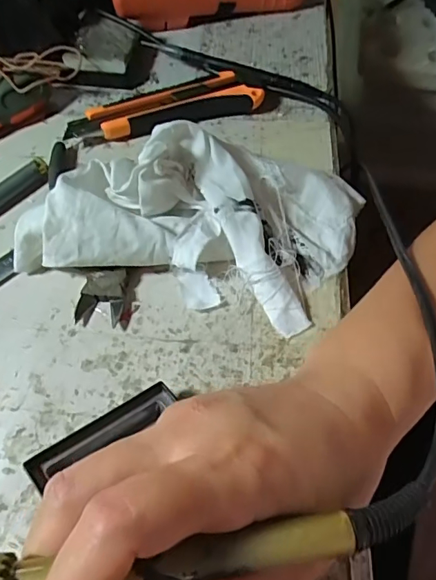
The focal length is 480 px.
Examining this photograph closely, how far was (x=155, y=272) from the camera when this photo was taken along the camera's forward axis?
303 millimetres

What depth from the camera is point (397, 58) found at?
58.8cm

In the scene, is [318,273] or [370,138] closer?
[318,273]

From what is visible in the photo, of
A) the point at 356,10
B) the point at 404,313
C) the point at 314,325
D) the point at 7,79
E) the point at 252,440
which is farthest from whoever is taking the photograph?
the point at 356,10

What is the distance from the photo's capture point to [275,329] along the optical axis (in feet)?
0.914

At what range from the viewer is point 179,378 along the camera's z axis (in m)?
0.265

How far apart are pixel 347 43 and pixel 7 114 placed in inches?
20.79

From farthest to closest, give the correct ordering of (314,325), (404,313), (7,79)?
1. (7,79)
2. (314,325)
3. (404,313)

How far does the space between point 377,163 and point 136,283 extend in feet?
1.932

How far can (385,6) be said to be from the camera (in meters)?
0.658

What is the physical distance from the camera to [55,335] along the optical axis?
0.281 meters

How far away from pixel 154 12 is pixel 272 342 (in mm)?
325

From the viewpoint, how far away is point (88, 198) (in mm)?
280

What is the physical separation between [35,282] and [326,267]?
0.182 metres

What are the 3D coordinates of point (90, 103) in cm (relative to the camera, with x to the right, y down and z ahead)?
(-10.3, -15.2, 39.1)

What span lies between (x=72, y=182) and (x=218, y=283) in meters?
0.112

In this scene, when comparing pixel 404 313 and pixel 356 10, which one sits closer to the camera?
pixel 404 313

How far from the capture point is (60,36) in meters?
0.386

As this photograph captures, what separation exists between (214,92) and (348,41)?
0.427 metres

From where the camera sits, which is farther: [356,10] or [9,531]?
[356,10]

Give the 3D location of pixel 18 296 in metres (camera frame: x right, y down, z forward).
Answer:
(-0.121, 0.004, 0.294)

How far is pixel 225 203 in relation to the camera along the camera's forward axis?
290 millimetres

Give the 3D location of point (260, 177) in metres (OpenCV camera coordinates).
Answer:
(0.028, -0.075, 0.320)
